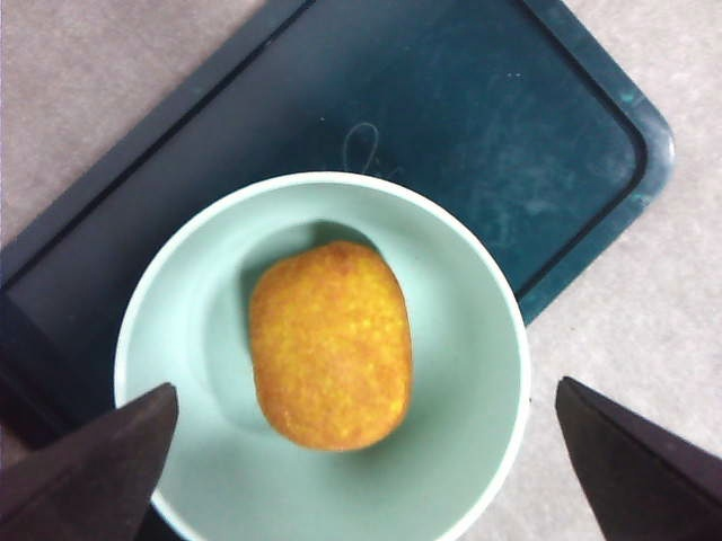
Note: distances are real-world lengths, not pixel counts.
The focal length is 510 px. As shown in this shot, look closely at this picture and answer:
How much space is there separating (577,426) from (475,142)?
0.440 ft

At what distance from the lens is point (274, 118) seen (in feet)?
0.68

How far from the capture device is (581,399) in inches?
4.27

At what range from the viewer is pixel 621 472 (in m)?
0.10

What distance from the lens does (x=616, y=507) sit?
0.10 meters

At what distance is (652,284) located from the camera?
0.22 metres

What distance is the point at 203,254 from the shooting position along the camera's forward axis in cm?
16.7

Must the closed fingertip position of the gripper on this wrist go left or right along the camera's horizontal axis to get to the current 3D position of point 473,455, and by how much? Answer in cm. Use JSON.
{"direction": "right", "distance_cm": 3.2}

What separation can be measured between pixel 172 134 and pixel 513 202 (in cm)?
14.2

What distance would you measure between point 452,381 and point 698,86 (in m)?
0.17

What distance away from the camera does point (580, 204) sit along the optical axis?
21.5cm

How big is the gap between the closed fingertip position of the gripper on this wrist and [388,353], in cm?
4.3

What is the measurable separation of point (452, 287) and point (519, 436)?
0.167 ft

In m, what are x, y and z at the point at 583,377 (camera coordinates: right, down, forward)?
(0.091, 0.045, 0.219)

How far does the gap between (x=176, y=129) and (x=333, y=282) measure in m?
0.10

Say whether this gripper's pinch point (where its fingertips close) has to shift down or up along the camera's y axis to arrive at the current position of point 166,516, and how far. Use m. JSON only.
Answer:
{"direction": "down", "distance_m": 0.043}

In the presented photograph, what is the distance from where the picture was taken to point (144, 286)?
0.15 m

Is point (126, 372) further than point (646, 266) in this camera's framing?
No

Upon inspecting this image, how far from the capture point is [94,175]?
203 millimetres

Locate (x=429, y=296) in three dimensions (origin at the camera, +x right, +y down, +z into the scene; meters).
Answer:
(0.021, 0.009, 0.185)

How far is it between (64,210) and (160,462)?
5.22 inches

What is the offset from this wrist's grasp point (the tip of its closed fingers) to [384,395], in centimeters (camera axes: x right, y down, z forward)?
(0.4, 1.0, 4.1)

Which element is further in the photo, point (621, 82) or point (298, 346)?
point (621, 82)

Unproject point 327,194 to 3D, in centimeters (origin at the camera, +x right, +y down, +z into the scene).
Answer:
(-1.4, -2.5, 16.5)

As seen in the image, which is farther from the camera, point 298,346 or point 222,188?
point 222,188
